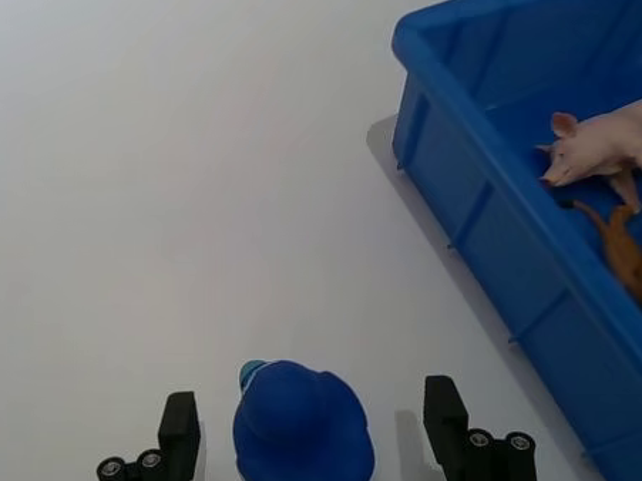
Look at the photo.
1. How much extra distance from the camera does the spot at pixel (629, 33) have compared with the spot at pixel (66, 402)?
[a] 14.5cm
[b] 7.9cm
b
2. The blue duck at (302, 437) is how far from the camera?
[a] 7.9cm
[b] 3.8cm
[c] 16.5cm
[d] 34.3cm
c
3. how far away is the spot at pixel (363, 249) from the camera in this shot
[a] 41.4cm
[b] 115.6cm
[c] 24.8cm
[d] 69.2cm
c
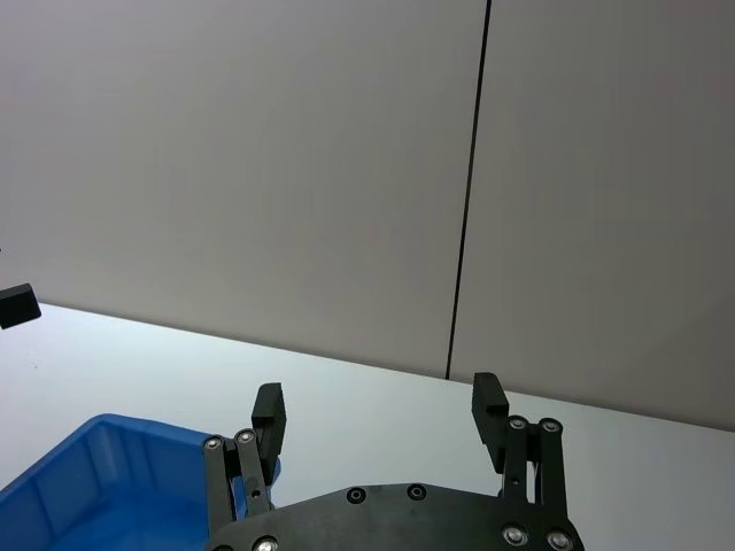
4. How much extra distance from the camera does the spot at pixel (200, 255) have compared with the spot at pixel (459, 395)?
[a] 8.4cm
[b] 15.3cm
a
5. The box at (82, 482) is how far from the camera?
[a] 75.4cm
[b] 37.9cm
b
6. how far away is the spot at pixel (117, 132) from the camera in this shot
[a] 10.8cm
[b] 19.1cm
[c] 33.8cm
[d] 59.7cm
d
